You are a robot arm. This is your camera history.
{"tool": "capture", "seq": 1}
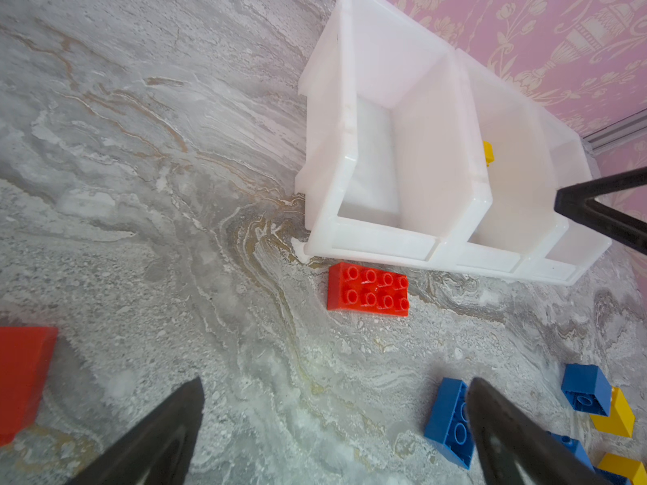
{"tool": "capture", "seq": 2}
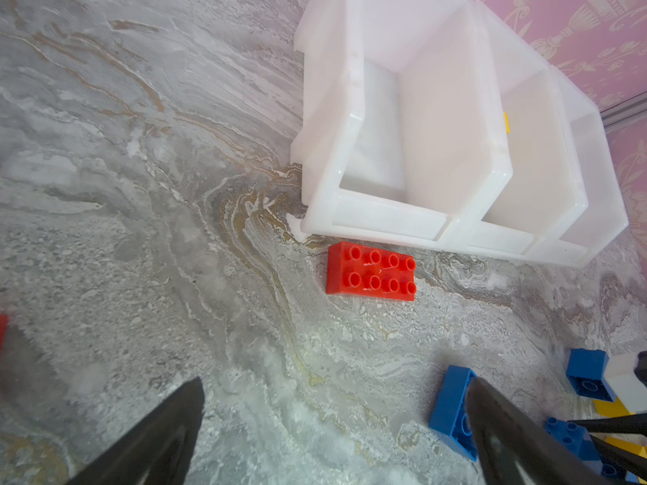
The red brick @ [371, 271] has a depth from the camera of 187 millimetres.
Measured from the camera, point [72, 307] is 128 millimetres away.
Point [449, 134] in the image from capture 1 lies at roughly 219 millimetres from the camera.
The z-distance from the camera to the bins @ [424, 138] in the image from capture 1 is 244 millimetres.
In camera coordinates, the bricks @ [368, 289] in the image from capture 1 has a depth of 206 millimetres.
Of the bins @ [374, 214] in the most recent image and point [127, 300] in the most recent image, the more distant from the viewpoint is the bins @ [374, 214] in the most recent image.
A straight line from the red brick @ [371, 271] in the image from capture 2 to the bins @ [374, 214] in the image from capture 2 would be 40 millimetres long.
